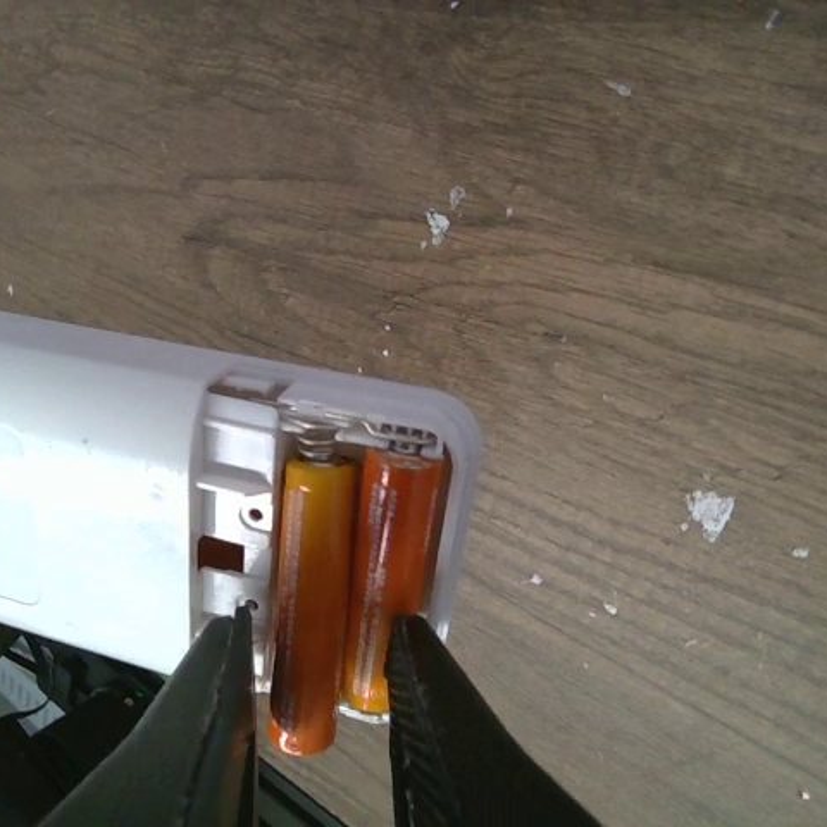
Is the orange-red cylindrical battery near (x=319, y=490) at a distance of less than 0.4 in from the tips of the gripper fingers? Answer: no
